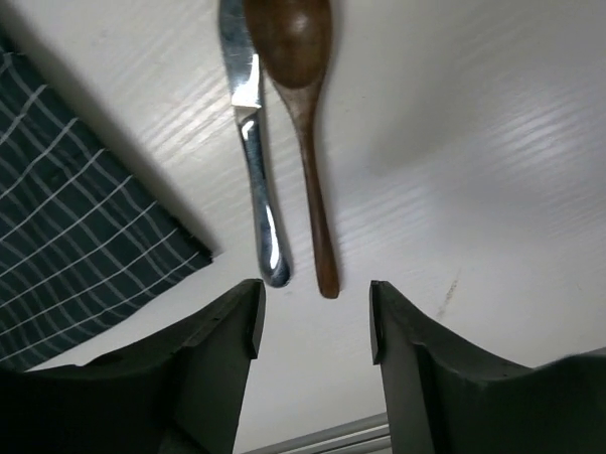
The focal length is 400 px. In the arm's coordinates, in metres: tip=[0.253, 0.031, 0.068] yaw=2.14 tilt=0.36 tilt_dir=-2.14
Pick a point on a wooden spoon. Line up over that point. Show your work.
Wooden spoon: pixel (292, 30)
Spot straight below the gripper: (338, 219)
Offset right in the picture ≈ -0.014 m
Offset up in the picture ≈ 0.084 m
Picture right, in the arm's axes = (cos(yaw), sin(yaw)) = (cos(2.14), sin(2.14)) = (-0.539, 0.842)
Picture up, in the arm's axes = (-sin(yaw), cos(yaw)) = (-0.842, -0.539)
Move = offset right × picture right + offset up × picture up = -0.014 × (-0.539, 0.842) + 0.084 × (-0.842, -0.539) = (-0.063, -0.057) m
New position = tip + move = (0.253, 0.031) + (-0.063, -0.057) = (0.190, -0.026) m
Length of the move = √((-0.063)² + (-0.057)²) = 0.085 m
Lined up already (within 0.02 m)? 0.085 ≥ 0.02, so no
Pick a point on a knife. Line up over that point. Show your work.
Knife: pixel (240, 55)
Spot straight below the gripper: (338, 219)
Offset right in the picture ≈ -0.040 m
Offset up in the picture ≈ 0.074 m
Picture right, in the arm's axes = (cos(yaw), sin(yaw)) = (cos(2.14), sin(2.14)) = (-0.539, 0.842)
Picture up, in the arm's axes = (-sin(yaw), cos(yaw)) = (-0.842, -0.539)
Move = offset right × picture right + offset up × picture up = -0.040 × (-0.539, 0.842) + 0.074 × (-0.842, -0.539) = (-0.041, -0.074) m
New position = tip + move = (0.253, 0.031) + (-0.041, -0.074) = (0.212, -0.043) m
Length of the move = √((-0.041)² + (-0.074)²) = 0.085 m
Lined up already (within 0.02 m)? 0.085 ≥ 0.02, so no
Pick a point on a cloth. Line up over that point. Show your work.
Cloth: pixel (93, 249)
Spot straight below the gripper: (338, 219)
Offset right in the picture ≈ -0.133 m
Offset up in the picture ≈ -0.022 m
Picture right, in the arm's axes = (cos(yaw), sin(yaw)) = (cos(2.14), sin(2.14)) = (-0.539, 0.842)
Picture up, in the arm's axes = (-sin(yaw), cos(yaw)) = (-0.842, -0.539)
Move = offset right × picture right + offset up × picture up = -0.133 × (-0.539, 0.842) + (-0.022) × (-0.842, -0.539) = (0.090, -0.100) m
New position = tip + move = (0.253, 0.031) + (0.090, -0.100) = (0.343, -0.069) m
Length of the move = √(0.090² + (-0.100)²) = 0.135 m
Lined up already (within 0.02 m)? 0.135 ≥ 0.02, so no
